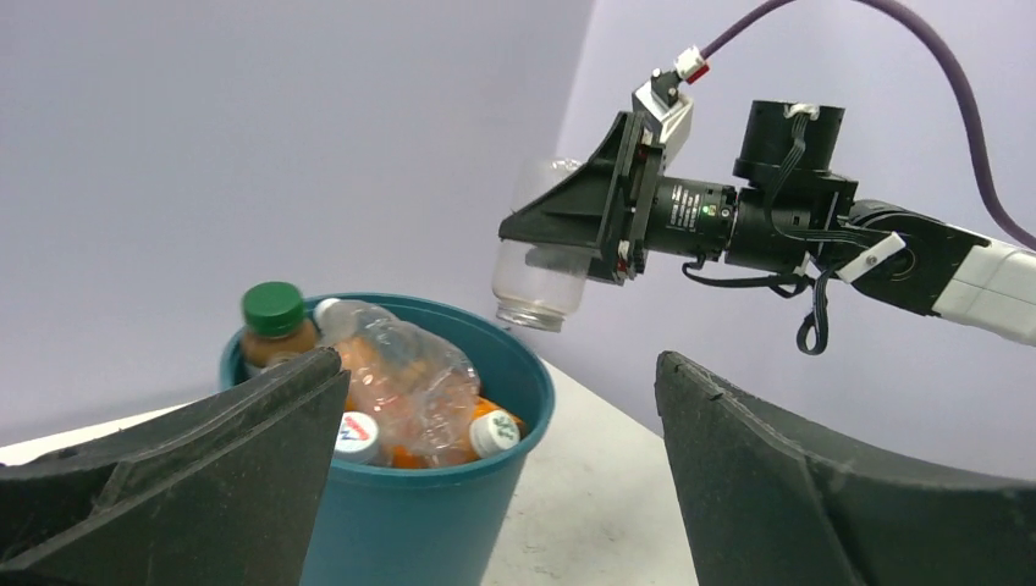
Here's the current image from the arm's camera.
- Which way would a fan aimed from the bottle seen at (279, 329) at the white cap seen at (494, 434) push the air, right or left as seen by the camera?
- right
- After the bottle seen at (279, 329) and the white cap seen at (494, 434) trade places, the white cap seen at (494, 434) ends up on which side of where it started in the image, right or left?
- left
